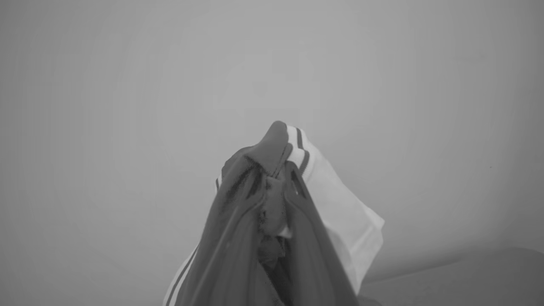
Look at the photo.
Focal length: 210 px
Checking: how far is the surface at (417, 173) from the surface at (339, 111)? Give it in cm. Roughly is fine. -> Roughly 29 cm
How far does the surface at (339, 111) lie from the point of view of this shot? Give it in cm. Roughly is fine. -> Roughly 47 cm
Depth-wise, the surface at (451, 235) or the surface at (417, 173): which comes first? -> The surface at (417, 173)
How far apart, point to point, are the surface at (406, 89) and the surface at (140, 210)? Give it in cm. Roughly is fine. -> Roughly 68 cm
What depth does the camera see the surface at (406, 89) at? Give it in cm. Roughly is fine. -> Roughly 47 cm
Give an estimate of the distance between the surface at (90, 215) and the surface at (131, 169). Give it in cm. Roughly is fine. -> Roughly 15 cm
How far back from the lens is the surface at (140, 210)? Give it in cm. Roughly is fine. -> Roughly 47 cm
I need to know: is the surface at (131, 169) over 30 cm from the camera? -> Yes
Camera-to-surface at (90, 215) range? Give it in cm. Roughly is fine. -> Roughly 46 cm
